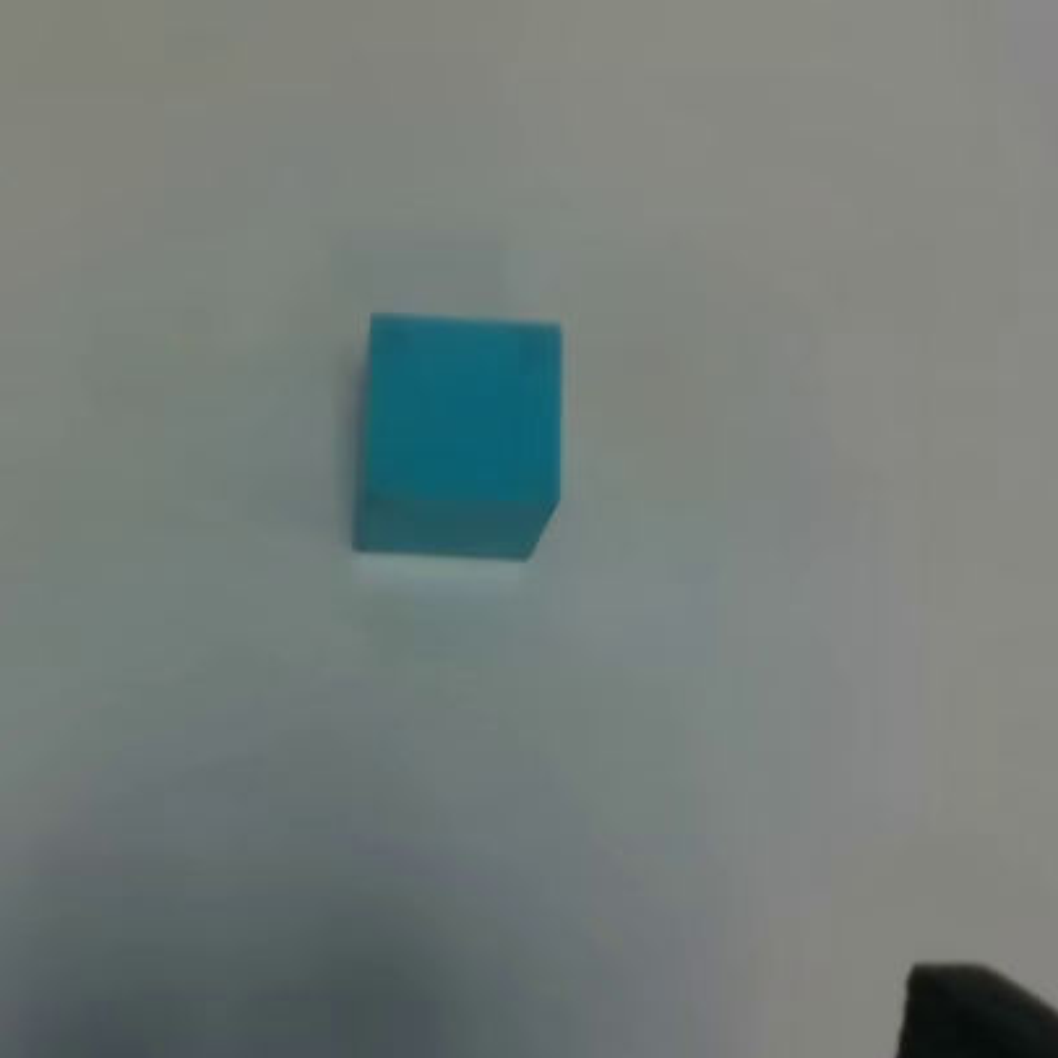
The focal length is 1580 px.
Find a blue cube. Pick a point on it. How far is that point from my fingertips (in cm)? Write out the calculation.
Where the fingertips would meet: pixel (388, 1020), depth ≈ 12.4 cm
Blue cube: pixel (462, 454), depth ≈ 31.2 cm
Forward = object depth − fingertip depth = 31.2 − 12.4 = 18.8 cm
Right of the fingertips ≈ 2.0 cm
Down from the fingertips ≈ -6.6 cm
Distance = √(forward² + right² + down²) = √(18.8² + 2.0² + (-6.6)²) = 20.0 cm
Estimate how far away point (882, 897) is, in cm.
32.4
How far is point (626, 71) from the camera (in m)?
0.39
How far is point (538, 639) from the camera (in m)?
0.34
